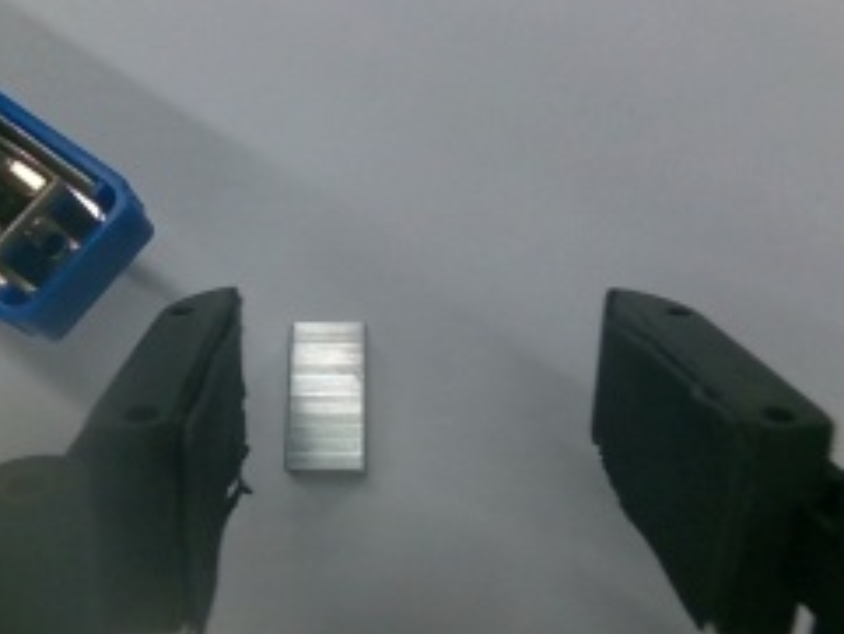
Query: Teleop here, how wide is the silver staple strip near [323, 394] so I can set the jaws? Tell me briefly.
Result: Roughly 0.012 m.
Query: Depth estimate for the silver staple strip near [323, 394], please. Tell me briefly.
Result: Maybe 0.123 m.
